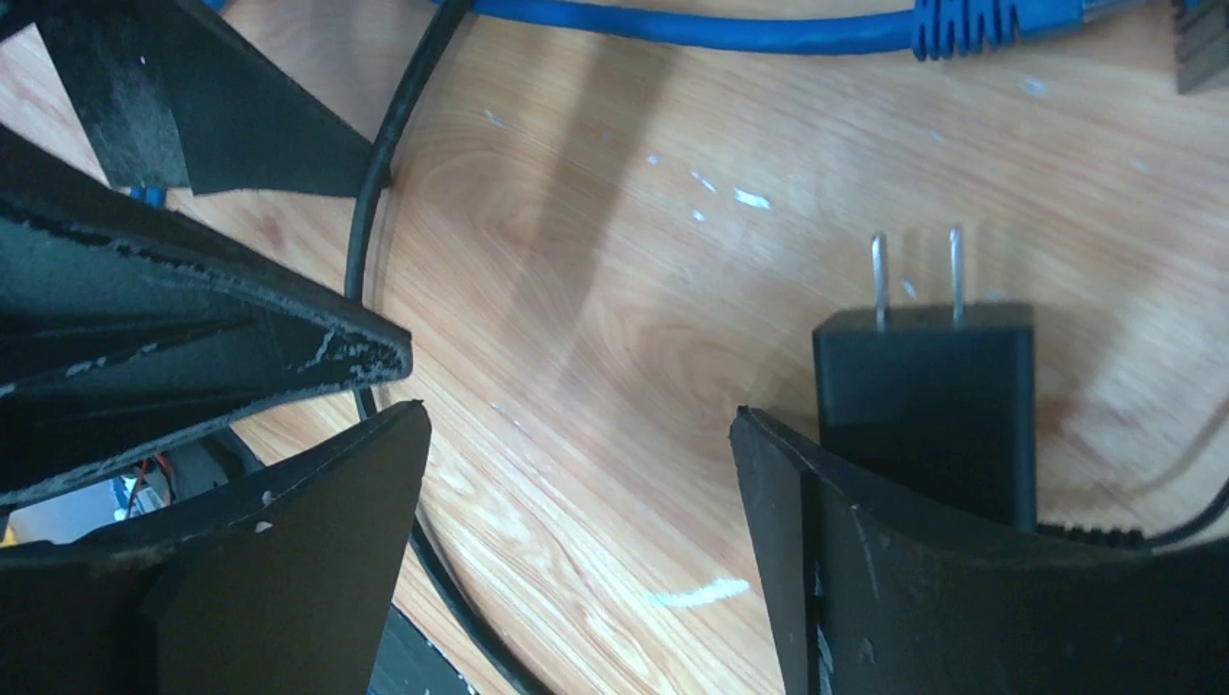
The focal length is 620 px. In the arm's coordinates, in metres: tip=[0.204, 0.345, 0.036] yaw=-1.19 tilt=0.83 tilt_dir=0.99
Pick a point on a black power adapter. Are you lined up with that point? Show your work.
Black power adapter: at (923, 368)
Going straight down, the gripper lands at: (633, 393)
Offset right in the picture ≈ 0.071 m
Offset up in the picture ≈ 0.020 m
Picture right, in the arm's axes = (cos(yaw), sin(yaw)) = (cos(-1.19), sin(-1.19)) = (0.372, -0.928)
Picture up, in the arm's axes = (-sin(yaw), cos(yaw)) = (0.928, 0.372)
Move = offset right * picture right + offset up * picture up = 0.071 * (0.372, -0.928) + 0.020 * (0.928, 0.372) = (0.045, -0.058) m
New position = tip + move = (0.204, 0.345) + (0.045, -0.058) = (0.249, 0.287) m
Length of the move = sqrt(0.045^2 + (-0.058)^2) = 0.073 m
Lined up (within 0.02 m)? 0.073 >= 0.02, so no
